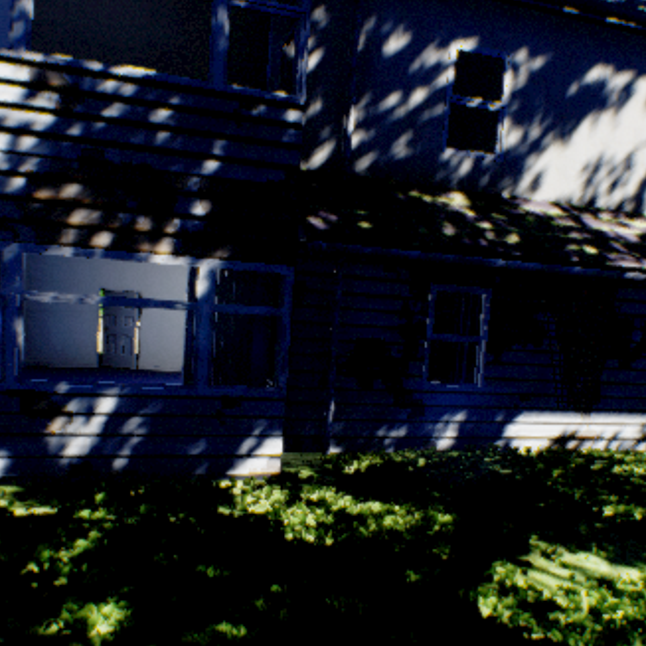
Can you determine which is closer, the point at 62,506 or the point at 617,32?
the point at 62,506

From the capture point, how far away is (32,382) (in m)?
6.94

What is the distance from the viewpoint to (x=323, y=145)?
29.4 feet

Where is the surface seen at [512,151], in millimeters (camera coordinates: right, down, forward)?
(2879, -2589, 9860)

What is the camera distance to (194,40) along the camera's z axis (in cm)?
1641

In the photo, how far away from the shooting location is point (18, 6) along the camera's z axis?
22.1 feet

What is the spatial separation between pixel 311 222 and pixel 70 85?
303cm

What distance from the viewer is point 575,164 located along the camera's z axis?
33.5 feet

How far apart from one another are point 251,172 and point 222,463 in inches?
137

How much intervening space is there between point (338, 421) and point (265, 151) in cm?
393

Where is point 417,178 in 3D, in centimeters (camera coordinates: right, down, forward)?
(138, -208, 941)

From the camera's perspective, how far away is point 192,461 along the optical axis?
7449mm

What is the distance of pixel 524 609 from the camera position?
16.2 feet

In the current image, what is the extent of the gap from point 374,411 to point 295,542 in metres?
3.69

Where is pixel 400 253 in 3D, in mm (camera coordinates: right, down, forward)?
(935, -825, 7821)

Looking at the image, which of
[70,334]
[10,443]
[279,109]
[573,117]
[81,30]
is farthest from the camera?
[70,334]

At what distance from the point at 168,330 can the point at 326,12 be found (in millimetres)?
11228

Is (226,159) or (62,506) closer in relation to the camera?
(62,506)

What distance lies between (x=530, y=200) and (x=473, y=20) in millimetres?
2743

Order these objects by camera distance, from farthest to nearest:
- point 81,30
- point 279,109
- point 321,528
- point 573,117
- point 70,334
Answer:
point 70,334, point 81,30, point 573,117, point 279,109, point 321,528

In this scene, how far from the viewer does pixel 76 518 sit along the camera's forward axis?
19.1 ft

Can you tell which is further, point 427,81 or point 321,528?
point 427,81

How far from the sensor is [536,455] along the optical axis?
960cm
